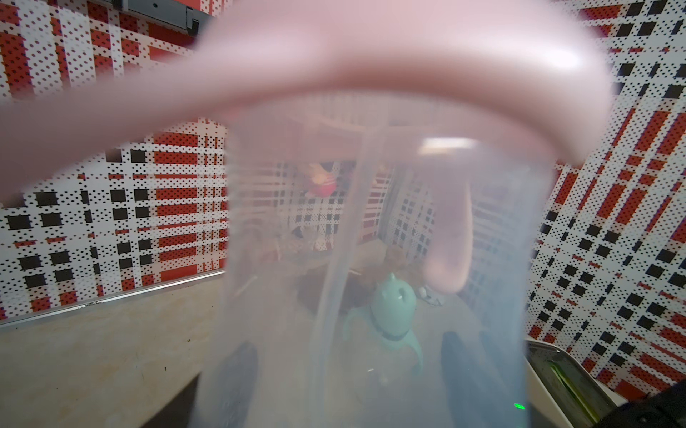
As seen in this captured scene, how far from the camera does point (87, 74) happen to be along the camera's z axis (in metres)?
0.345

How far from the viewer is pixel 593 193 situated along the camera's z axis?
0.544 metres

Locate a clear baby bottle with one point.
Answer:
[371, 241]

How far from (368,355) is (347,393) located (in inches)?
3.91

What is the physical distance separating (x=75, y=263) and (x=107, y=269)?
4.5 centimetres

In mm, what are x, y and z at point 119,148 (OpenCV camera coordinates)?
(-376, -98, 399)

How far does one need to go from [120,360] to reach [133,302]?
116 millimetres

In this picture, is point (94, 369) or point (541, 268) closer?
point (94, 369)

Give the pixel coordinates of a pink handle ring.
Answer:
(408, 74)

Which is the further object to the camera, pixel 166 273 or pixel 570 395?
pixel 166 273

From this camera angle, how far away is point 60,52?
322 mm

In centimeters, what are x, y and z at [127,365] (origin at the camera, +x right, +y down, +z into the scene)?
(-31.2, 20.5, 34.1)

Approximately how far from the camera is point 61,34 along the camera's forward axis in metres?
0.317

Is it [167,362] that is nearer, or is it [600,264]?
[167,362]

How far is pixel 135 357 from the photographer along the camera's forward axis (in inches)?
13.93

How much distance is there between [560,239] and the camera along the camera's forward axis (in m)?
0.592

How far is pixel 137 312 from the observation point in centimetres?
41.8

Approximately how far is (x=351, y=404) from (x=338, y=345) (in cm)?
5.2

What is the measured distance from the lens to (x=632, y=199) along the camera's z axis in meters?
0.503
